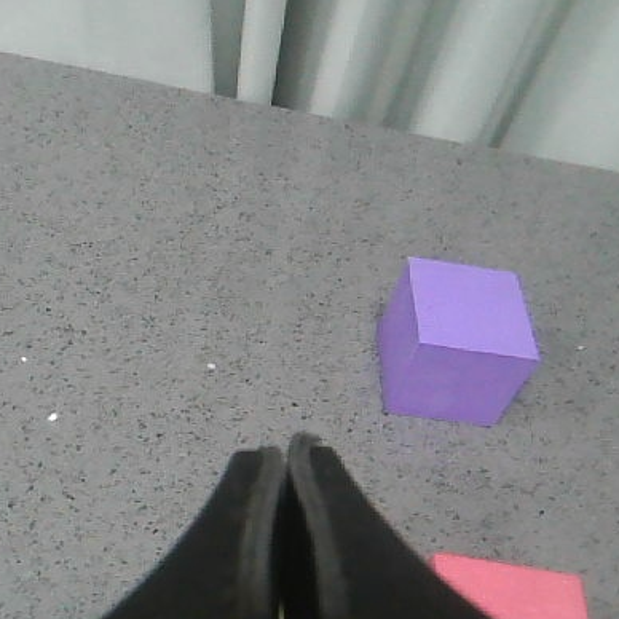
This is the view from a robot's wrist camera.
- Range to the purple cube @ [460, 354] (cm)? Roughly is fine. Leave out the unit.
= 38
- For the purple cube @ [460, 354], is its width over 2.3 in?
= Yes
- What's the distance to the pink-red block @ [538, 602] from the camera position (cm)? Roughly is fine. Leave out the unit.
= 30
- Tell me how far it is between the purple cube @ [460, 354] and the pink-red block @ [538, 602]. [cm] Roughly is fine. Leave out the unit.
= 12
